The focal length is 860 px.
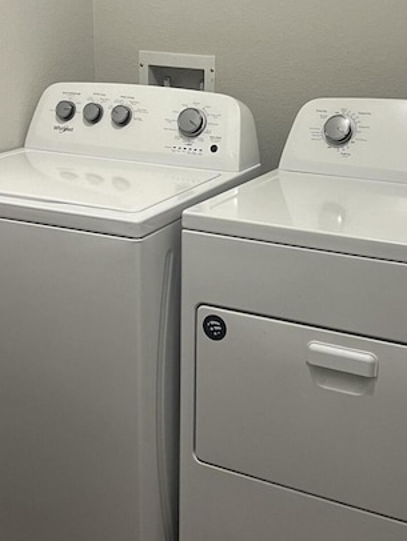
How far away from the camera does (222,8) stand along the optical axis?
6.92ft

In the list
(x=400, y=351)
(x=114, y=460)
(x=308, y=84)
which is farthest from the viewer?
(x=308, y=84)

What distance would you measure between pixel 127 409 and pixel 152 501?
0.21 meters

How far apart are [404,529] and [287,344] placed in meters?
0.38

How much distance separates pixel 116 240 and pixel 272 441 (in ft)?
1.52

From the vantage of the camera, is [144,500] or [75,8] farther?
[75,8]

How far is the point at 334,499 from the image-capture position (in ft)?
5.06

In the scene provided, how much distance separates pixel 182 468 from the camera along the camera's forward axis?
1695 millimetres

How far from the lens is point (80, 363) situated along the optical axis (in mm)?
1627

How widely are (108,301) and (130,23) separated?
993mm

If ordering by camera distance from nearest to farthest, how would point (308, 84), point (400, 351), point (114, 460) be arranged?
point (400, 351)
point (114, 460)
point (308, 84)

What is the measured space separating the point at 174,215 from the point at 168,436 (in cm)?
45

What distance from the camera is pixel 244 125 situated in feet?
6.23

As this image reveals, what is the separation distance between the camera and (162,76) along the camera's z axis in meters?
2.25

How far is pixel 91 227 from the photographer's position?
152 cm

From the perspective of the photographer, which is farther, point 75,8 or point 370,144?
point 75,8

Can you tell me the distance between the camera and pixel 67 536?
1752 mm

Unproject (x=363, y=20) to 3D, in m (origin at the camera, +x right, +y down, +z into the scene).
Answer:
(0.37, -0.58, 1.96)

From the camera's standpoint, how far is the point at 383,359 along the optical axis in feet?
4.66

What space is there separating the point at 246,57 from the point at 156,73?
0.87ft

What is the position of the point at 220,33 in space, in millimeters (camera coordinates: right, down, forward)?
(44, -596, 2132)

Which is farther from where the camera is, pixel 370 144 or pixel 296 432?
pixel 370 144

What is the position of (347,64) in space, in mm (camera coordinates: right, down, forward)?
(341, -489, 2010)
